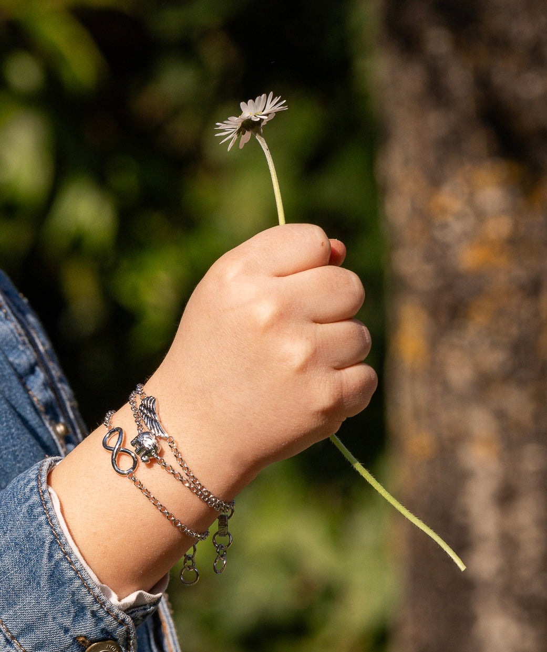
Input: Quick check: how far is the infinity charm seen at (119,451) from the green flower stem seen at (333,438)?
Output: Roughly 66 mm.
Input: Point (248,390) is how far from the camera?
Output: Roughly 309 mm.
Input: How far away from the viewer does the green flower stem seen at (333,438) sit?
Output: Roughly 320 mm.
